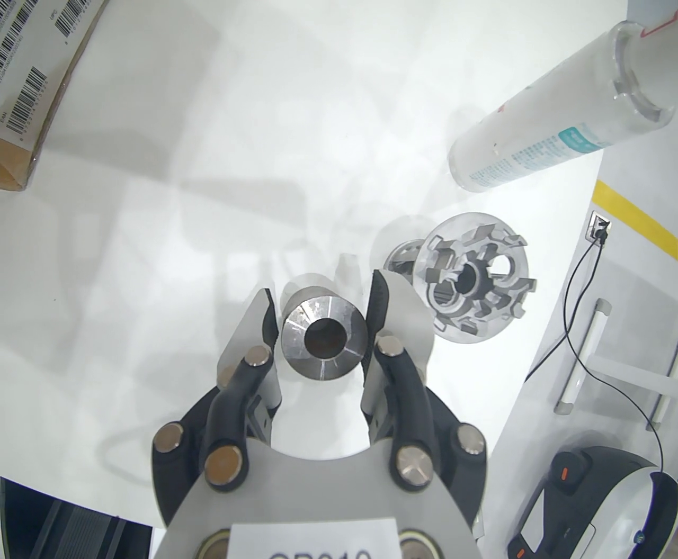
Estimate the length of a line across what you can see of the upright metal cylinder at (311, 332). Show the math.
True size ~ 3.3 cm
Endpoints: (281, 329), (367, 338)
Size in pixels = sqrt((367 - 281)**2 + (338 - 329)**2) = 86 px
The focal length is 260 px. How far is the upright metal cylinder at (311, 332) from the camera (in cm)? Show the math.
Depth = focal length * true size / size in pixels = 260 * 3.3 / 86 = 10.0 cm
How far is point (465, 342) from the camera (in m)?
0.11
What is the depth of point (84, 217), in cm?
13.4
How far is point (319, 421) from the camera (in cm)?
16.6
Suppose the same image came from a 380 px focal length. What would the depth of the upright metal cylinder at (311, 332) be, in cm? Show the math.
Depth = focal length * true size / size in pixels = 380 * 3.3 / 86 = 14.6 cm
